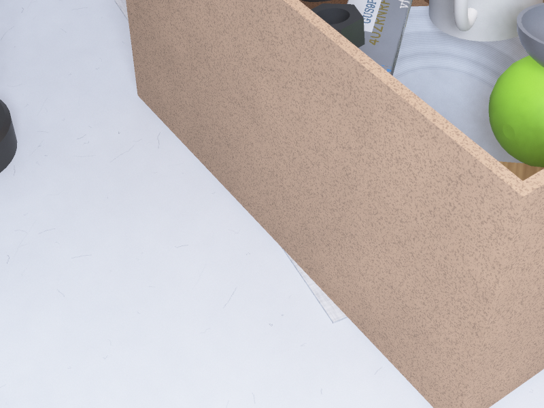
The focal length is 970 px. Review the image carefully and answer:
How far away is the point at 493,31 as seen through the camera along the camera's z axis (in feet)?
2.394

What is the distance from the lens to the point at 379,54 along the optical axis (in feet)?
2.210

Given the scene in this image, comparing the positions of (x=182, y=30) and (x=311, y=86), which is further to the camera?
(x=182, y=30)

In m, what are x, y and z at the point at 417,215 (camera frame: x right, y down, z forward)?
(0.082, 0.007, 0.549)

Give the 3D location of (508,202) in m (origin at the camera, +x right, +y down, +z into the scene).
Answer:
(0.115, -0.001, 0.474)

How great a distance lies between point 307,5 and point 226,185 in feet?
0.726

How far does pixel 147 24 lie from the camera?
756 millimetres

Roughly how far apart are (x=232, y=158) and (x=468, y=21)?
0.198 metres

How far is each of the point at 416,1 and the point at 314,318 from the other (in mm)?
385

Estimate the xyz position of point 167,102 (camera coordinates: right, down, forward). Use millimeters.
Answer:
(-85, -83, 792)

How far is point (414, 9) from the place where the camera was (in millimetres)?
774

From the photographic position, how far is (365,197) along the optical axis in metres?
0.589

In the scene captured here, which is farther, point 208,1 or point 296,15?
point 208,1

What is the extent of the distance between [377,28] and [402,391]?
0.254 m

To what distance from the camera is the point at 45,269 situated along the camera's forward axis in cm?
71.5

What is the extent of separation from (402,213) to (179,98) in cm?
26.9

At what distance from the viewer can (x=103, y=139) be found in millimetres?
808

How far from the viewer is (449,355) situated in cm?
58.8

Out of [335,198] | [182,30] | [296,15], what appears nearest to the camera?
[296,15]

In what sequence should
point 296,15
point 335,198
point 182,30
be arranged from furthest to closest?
point 182,30 > point 335,198 > point 296,15

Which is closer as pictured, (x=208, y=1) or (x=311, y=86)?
(x=311, y=86)

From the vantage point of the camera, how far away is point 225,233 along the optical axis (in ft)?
2.426

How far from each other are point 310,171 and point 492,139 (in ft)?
0.623
